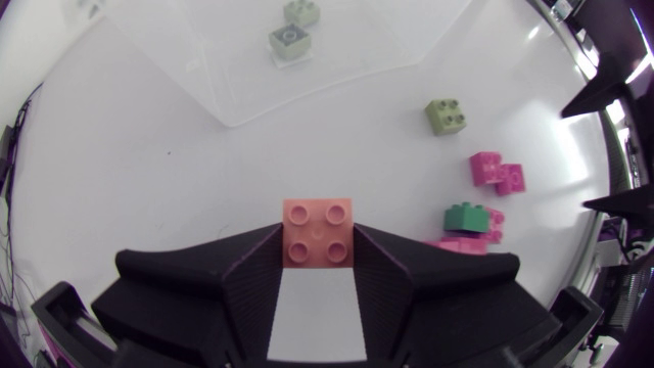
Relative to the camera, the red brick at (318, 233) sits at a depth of 3.8 in.
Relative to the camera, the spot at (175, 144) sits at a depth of 7.6 in.
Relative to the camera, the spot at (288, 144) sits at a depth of 7.7 in.
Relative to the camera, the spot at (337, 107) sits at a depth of 8.2 in.
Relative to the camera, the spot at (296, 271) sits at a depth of 6.6 in.
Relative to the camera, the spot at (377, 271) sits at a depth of 2.5 in.
